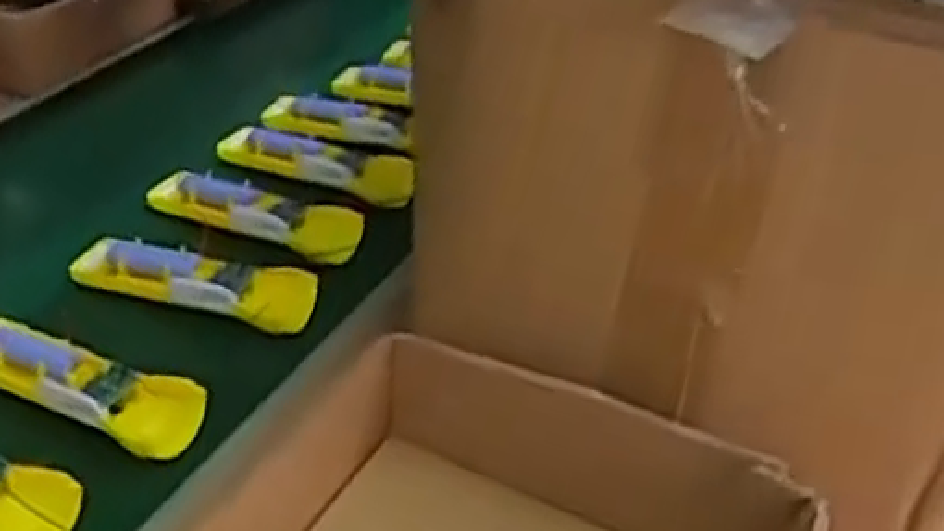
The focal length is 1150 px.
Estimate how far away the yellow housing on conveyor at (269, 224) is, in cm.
82.9
